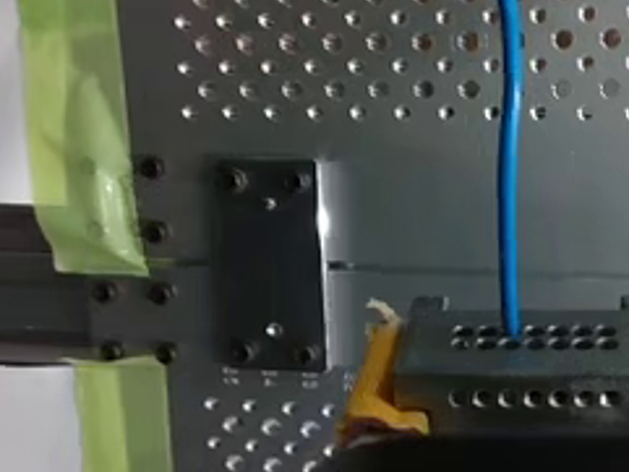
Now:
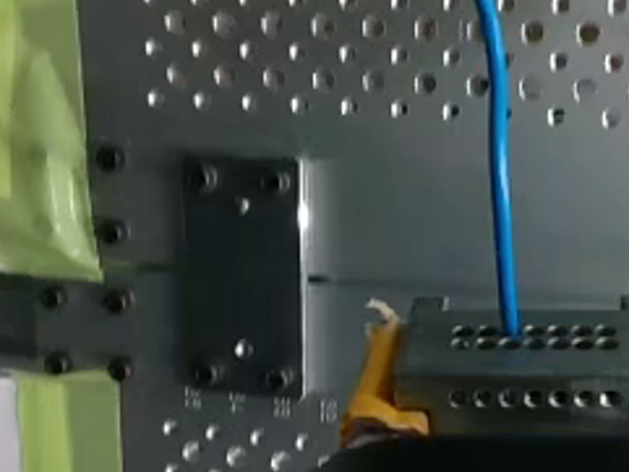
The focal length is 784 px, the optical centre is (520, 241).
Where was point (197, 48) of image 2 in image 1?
[224, 67]
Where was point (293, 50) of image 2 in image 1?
[308, 65]
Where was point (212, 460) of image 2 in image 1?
[250, 431]
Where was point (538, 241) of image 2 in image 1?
[529, 224]
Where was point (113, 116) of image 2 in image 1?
[153, 129]
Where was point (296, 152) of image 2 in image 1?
[314, 155]
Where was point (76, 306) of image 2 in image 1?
[126, 299]
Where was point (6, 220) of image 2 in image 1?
[62, 226]
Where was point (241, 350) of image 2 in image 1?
[272, 331]
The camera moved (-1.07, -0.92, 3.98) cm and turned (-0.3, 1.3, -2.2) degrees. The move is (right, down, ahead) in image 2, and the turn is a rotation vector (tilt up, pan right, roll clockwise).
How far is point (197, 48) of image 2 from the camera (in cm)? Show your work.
Same point in image 1: (224, 67)
Lens distortion: small
With the camera's turn undone = (224, 67) rotated by (0.3, -1.3, 2.2) degrees = (210, 49)
Shift in x = 210 - 197 = 13 px
Pixels from centre = 210 - 520 = -310 px
Depth = (focal length * move right - pixels from centre * move ahead) / shift = (784 * (-1.07) - (-310) * 3.98) / 13 = (-838.88 - (-1233.8)) / 13 = 394.92 / 13 = 30.4 cm
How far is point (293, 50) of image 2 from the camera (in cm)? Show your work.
Same point in image 1: (308, 65)
Lens distortion: small
With the camera's turn undone = (308, 65) rotated by (0.3, -1.3, 2.2) degrees = (296, 51)
Shift in x = 296 - 293 = 3 px, too small to triangulate
Depth: about 30.2 cm
